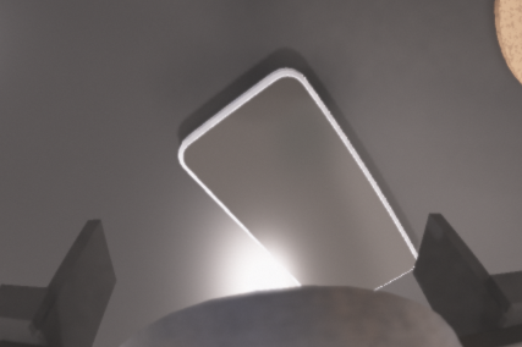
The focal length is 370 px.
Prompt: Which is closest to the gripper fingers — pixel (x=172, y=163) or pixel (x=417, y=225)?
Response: Pixel (x=172, y=163) is the nearer one.

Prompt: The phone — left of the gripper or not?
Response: No.

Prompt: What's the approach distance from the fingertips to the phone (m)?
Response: The phone: 0.065 m.

